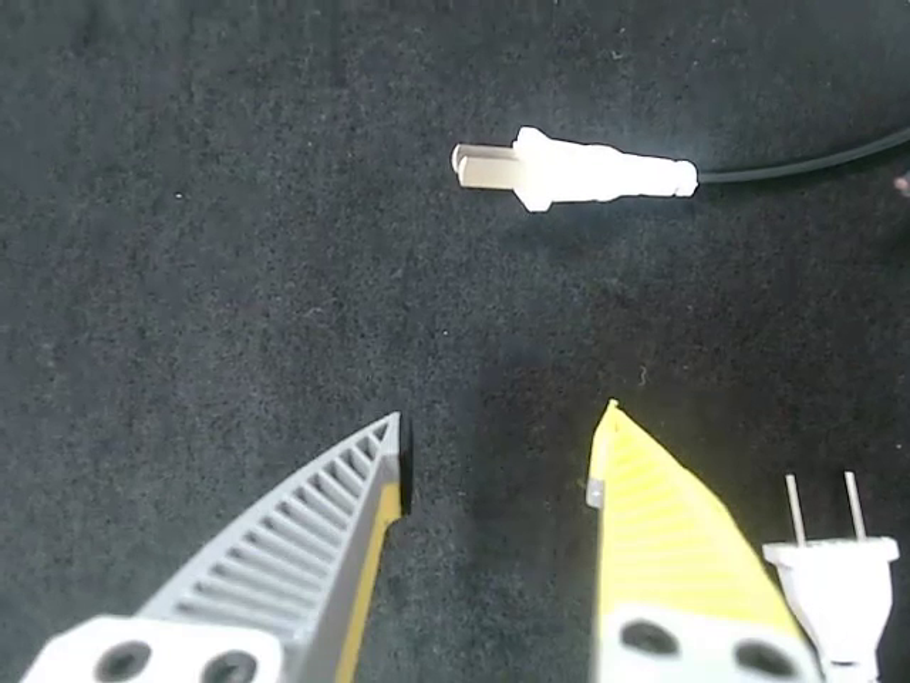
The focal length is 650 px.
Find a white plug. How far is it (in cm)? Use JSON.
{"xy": [545, 170], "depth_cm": 14.2}
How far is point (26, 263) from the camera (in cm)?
16.4
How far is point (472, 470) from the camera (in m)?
0.153
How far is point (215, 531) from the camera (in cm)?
15.8
